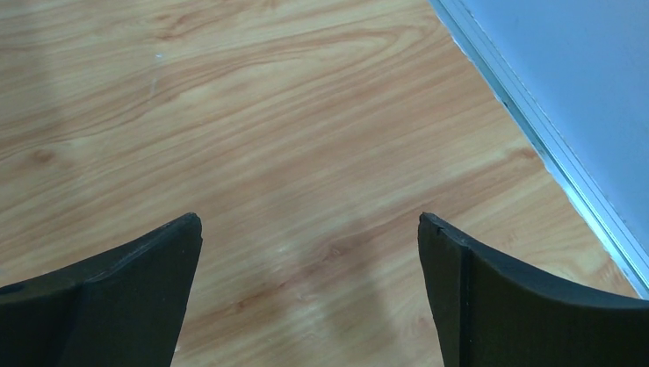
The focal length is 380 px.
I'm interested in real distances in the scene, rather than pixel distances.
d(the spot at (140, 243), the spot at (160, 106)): 0.124 metres
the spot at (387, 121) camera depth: 0.231 metres
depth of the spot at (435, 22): 0.265 metres
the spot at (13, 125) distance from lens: 0.195 metres
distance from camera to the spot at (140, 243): 0.110 metres
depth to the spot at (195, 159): 0.204 metres
